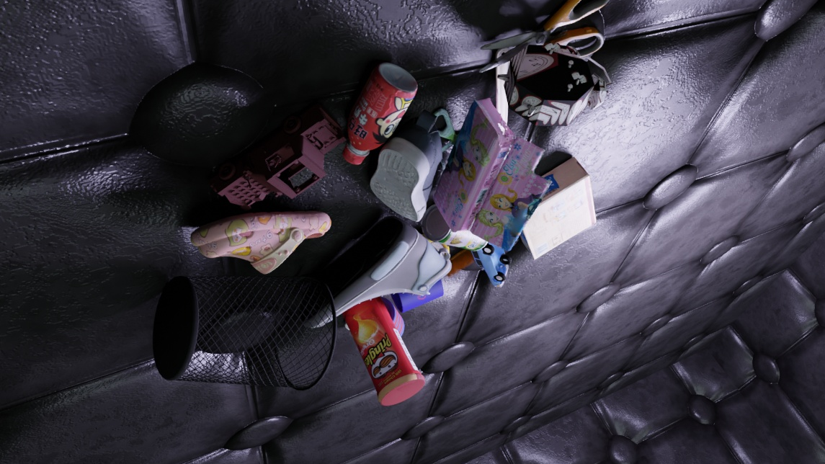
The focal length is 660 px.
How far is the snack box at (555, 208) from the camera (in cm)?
129.0
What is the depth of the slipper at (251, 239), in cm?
90.5
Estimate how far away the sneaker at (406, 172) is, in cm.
94.7
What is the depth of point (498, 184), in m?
0.958
